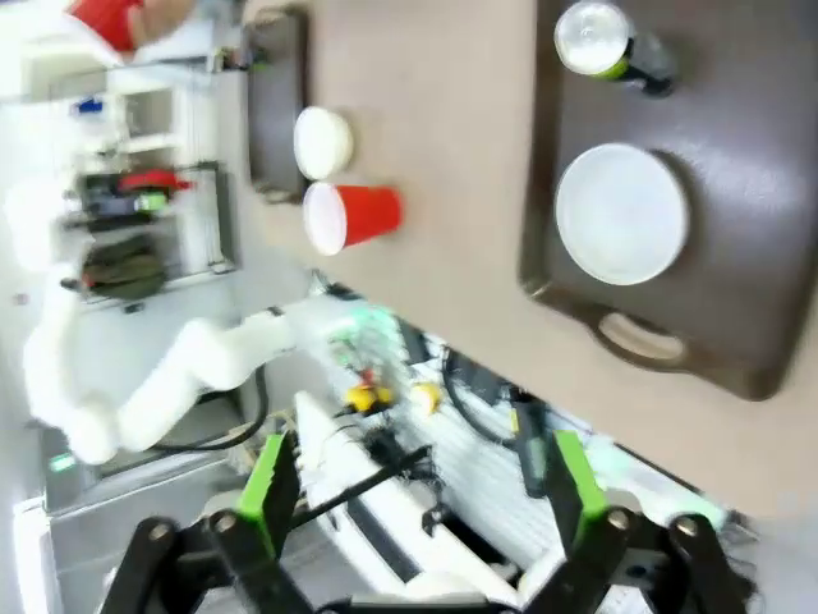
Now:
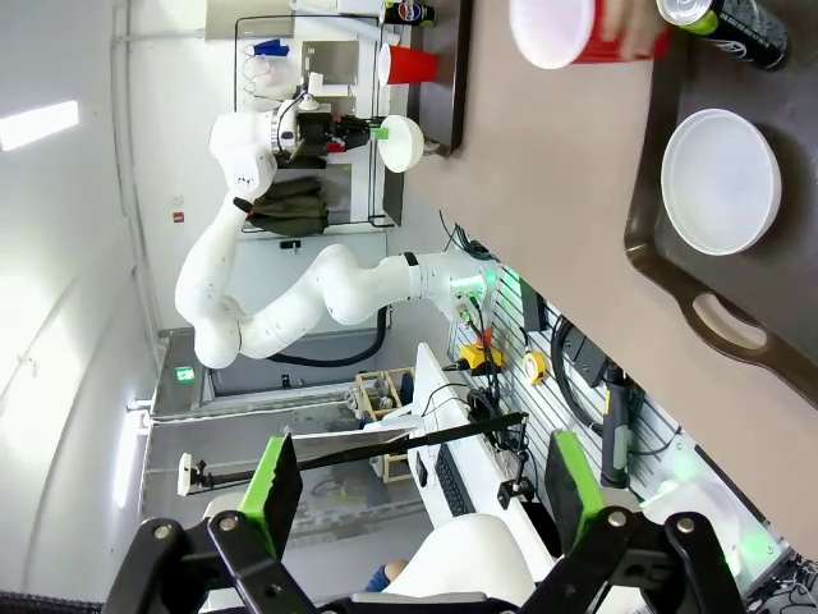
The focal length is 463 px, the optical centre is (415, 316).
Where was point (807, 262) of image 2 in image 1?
[714, 275]
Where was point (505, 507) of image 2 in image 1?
[432, 535]
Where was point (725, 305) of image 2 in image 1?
[633, 320]
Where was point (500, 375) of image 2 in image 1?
[390, 410]
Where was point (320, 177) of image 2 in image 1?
[149, 232]
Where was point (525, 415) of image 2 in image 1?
[430, 446]
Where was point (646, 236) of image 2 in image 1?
[543, 272]
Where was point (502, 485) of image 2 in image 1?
[425, 515]
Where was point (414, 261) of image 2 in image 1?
[279, 312]
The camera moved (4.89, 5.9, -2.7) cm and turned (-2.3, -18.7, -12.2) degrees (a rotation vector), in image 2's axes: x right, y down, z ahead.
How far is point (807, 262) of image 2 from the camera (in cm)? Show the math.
In image 1: (714, 275)
Lens distortion: too large to triangulate
Estimated depth ≈ 26.0 cm
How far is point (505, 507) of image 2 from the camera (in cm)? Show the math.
In image 1: (432, 535)
Lens distortion: too large to triangulate
Estimated depth ≈ 99.7 cm
